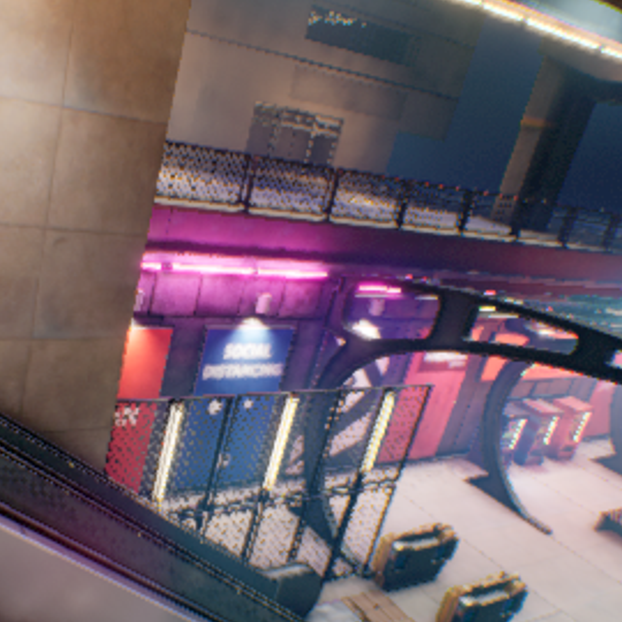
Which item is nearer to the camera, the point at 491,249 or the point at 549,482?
the point at 491,249

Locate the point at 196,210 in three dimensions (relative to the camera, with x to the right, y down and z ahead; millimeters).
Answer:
(-2516, -2085, 15746)

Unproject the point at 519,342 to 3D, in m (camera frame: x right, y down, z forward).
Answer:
(6.22, 1.11, 24.70)

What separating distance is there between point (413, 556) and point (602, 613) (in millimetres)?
5180

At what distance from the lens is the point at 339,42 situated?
4355cm

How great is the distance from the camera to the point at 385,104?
4672 cm

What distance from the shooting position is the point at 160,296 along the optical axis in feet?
51.4

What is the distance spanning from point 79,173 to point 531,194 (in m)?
32.8

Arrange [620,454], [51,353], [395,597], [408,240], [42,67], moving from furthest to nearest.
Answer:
[620,454] > [408,240] > [395,597] > [51,353] > [42,67]

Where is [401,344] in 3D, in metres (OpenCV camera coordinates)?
(1.81, 0.79, 16.56)

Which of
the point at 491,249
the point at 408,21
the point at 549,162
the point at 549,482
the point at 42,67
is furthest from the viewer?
the point at 408,21

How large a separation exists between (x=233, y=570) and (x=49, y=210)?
7.50m

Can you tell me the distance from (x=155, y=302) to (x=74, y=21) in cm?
782

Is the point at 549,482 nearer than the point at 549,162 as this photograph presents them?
Yes

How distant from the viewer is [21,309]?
30.4ft

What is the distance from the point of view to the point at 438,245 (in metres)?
21.0

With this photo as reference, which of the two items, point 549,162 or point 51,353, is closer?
point 51,353

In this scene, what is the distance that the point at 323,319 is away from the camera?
59.8ft

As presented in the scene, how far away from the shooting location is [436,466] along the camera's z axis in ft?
79.8

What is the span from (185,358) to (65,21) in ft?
30.8

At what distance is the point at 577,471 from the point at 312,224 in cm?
1511

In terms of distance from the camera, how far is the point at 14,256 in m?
8.96

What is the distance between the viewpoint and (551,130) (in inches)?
1499
